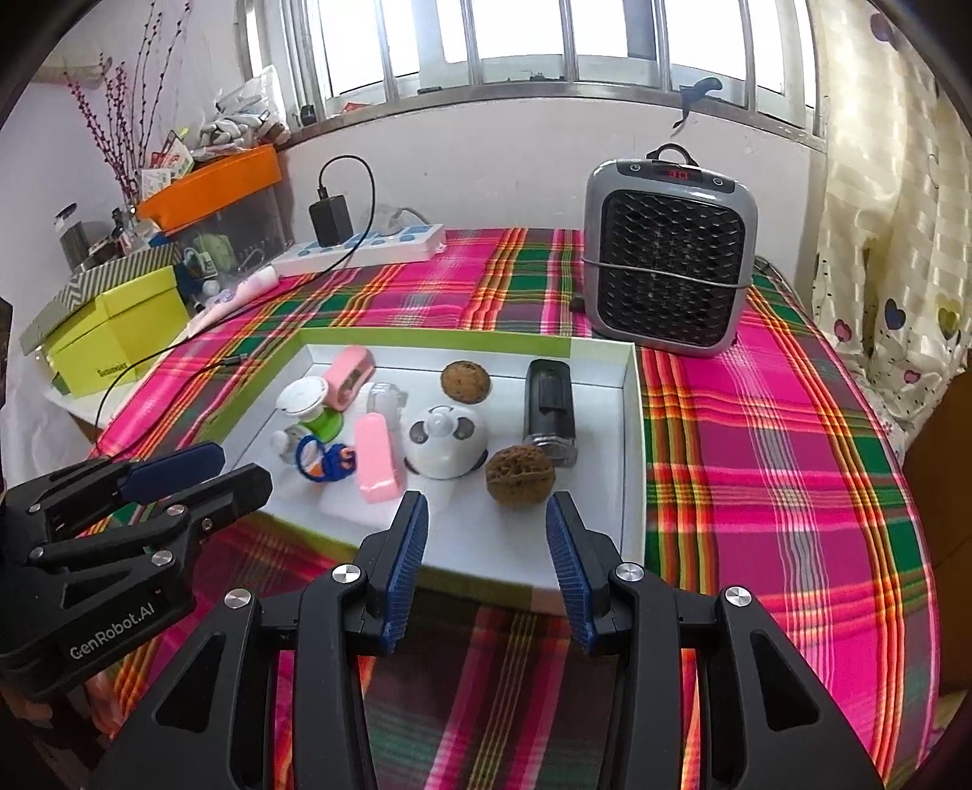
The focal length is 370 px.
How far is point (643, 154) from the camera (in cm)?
41.0
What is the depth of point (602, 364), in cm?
21.6
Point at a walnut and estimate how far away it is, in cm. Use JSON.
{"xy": [520, 474], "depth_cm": 15.9}
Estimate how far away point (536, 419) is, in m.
0.188
